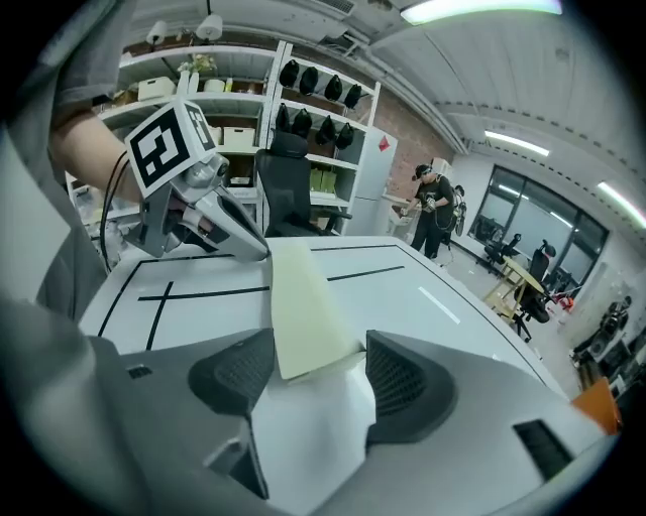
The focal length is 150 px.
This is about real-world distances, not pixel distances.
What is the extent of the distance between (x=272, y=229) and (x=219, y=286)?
0.846m

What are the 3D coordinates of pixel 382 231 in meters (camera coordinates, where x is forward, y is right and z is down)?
(2.465, 1.005, -0.422)

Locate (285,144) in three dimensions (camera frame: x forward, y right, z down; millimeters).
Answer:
(844, -244, -726)

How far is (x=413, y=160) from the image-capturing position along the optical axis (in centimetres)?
261.7

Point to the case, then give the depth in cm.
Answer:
(303, 306), 12.6 cm

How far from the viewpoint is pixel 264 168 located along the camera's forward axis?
0.799m

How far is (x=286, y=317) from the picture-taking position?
114 mm

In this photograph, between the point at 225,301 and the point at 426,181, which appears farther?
the point at 426,181

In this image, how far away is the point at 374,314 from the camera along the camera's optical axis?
6.41 inches

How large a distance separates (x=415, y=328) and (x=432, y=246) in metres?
2.439

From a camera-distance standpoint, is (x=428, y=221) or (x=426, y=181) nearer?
(x=426, y=181)

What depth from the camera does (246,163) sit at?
4.987ft

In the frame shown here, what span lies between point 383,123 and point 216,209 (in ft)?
9.891

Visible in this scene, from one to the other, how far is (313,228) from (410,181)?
305.9 cm

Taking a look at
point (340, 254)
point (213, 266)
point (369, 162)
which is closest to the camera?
point (213, 266)

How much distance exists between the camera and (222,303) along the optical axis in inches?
5.38

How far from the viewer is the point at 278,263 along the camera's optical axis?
17.4 cm

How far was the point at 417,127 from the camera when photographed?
2.203 m
